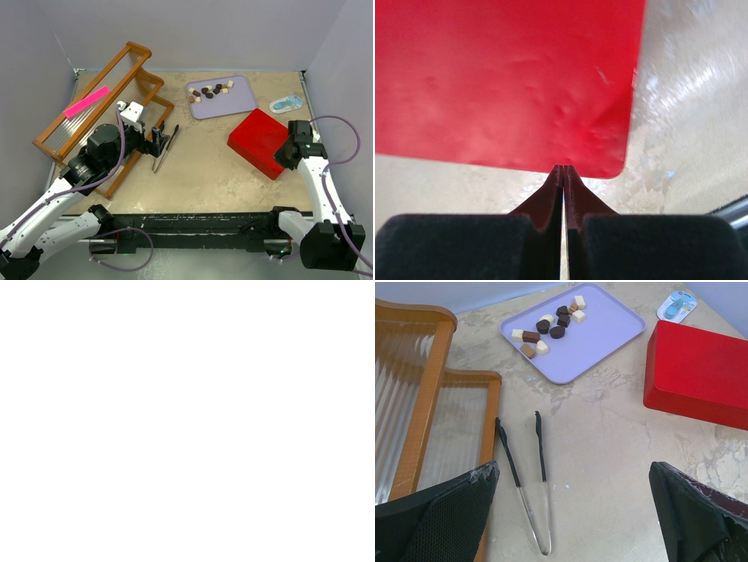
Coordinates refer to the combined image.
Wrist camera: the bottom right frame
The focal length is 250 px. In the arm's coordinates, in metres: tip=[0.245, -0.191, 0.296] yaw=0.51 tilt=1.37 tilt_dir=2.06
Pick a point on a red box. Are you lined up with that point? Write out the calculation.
Red box: pixel (706, 370)
Where the gripper would land if lowered straight down: (565, 531)
Gap right in the image ≈ 0.263 m
Gap up in the image ≈ 0.295 m
Image right, in the arm's axes = (cos(yaw), sin(yaw)) = (cos(0.51), sin(0.51)) = (0.873, 0.488)
Image up, in the arm's axes = (-sin(yaw), cos(yaw)) = (-0.488, 0.873)
Move = gap right × image right + gap up × image up = 0.263 × (0.873, 0.488) + 0.295 × (-0.488, 0.873) = (0.086, 0.386) m
Target = tip + move = (0.245, -0.191) + (0.086, 0.386) = (0.331, 0.195) m
Length of the move = √(0.086² + 0.386²) = 0.395 m
Lined up (within 0.02 m)? 0.395 ≥ 0.02, so no
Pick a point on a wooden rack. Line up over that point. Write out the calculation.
Wooden rack: pixel (423, 399)
Where the gripper would land if lowered straight down: (565, 531)
Gap right in the image ≈ -0.177 m
Gap up in the image ≈ 0.117 m
Image right, in the arm's axes = (cos(yaw), sin(yaw)) = (cos(0.51), sin(0.51)) = (0.873, 0.488)
Image up, in the arm's axes = (-sin(yaw), cos(yaw)) = (-0.488, 0.873)
Move = gap right × image right + gap up × image up = -0.177 × (0.873, 0.488) + 0.117 × (-0.488, 0.873) = (-0.212, 0.016) m
Target = tip + move = (0.245, -0.191) + (-0.212, 0.016) = (0.033, -0.175) m
Length of the move = √((-0.212)² + 0.016²) = 0.213 m
Lined up already (within 0.02 m)? 0.213 ≥ 0.02, so no
